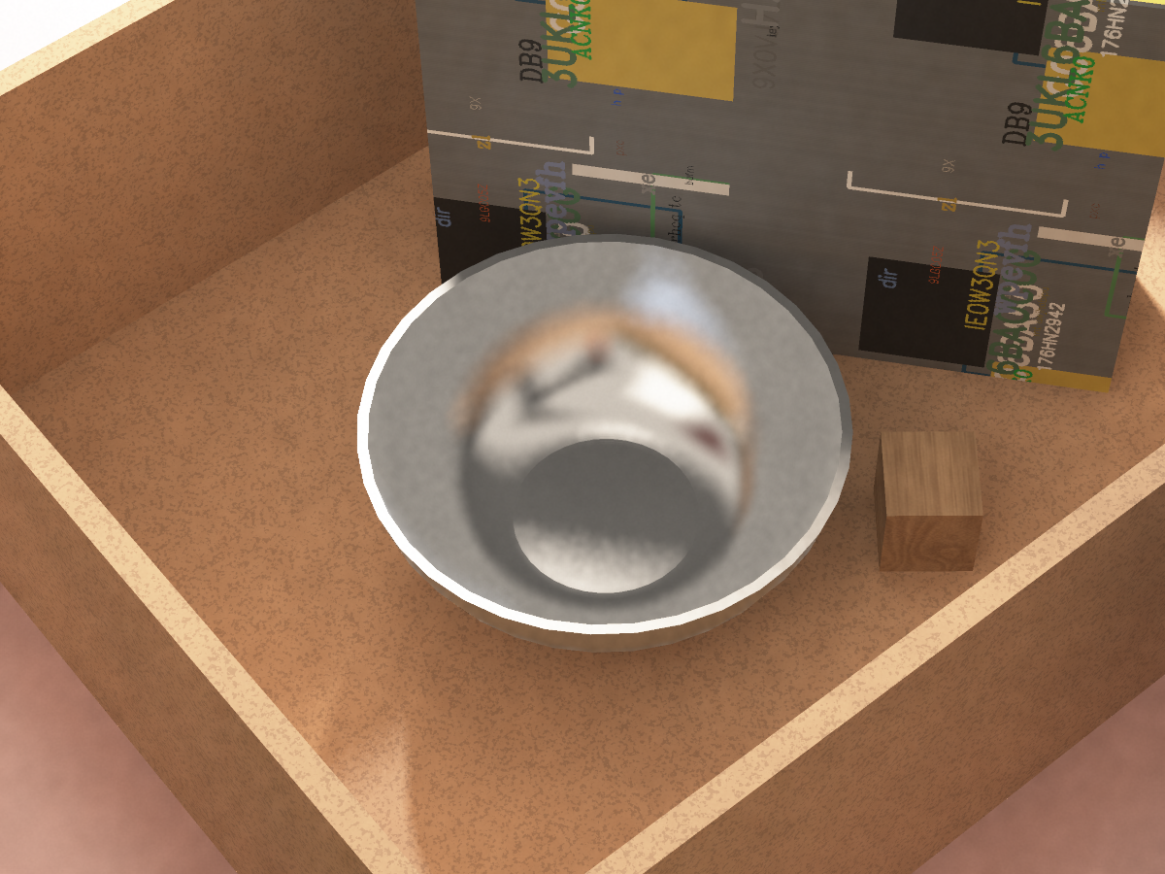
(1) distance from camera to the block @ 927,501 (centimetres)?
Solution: 74.8 centimetres
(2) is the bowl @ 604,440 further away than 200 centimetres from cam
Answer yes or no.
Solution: No
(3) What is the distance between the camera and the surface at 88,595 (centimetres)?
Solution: 67.8 centimetres
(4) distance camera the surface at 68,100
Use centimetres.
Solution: 74.4 centimetres
